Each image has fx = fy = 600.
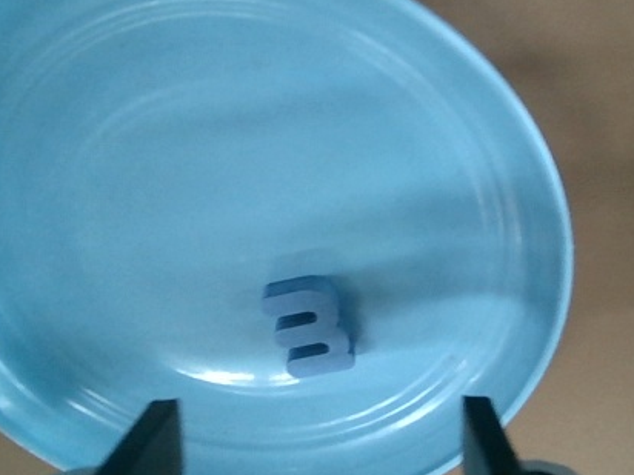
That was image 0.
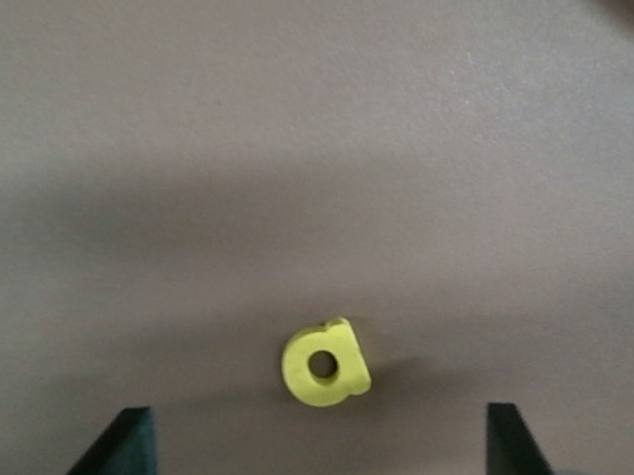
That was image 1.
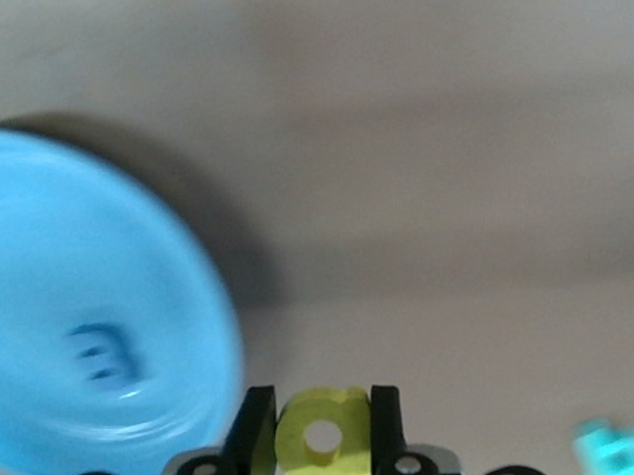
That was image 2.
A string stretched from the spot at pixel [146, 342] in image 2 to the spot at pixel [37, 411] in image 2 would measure 9cm.
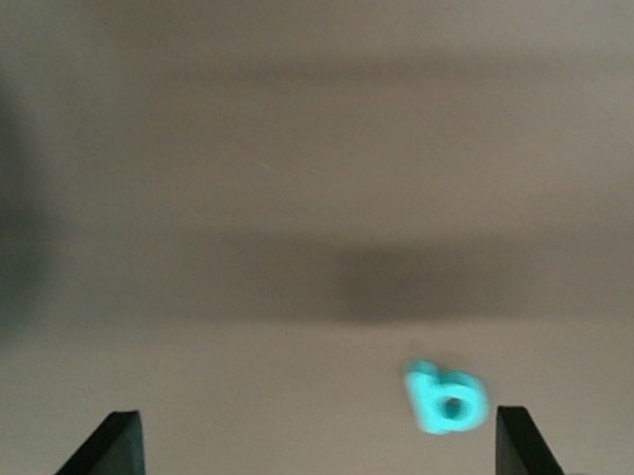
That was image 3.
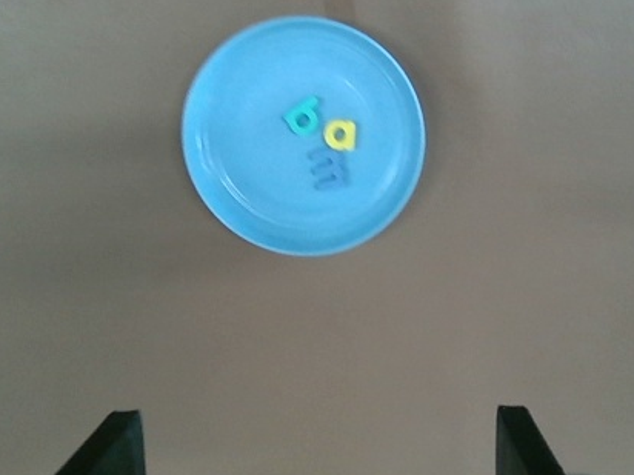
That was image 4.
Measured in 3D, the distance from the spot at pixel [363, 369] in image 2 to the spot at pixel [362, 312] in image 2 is 3cm.
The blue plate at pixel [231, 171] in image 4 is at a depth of 51cm.
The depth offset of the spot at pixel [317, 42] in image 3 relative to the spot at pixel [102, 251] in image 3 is -4cm.
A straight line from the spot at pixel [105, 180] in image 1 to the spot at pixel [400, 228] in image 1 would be 9cm long.
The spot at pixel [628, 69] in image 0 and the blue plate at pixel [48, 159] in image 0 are 17cm apart.
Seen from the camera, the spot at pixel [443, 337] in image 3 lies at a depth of 22cm.
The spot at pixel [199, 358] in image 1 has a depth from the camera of 20cm.
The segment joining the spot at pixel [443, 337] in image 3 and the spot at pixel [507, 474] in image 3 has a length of 9cm.
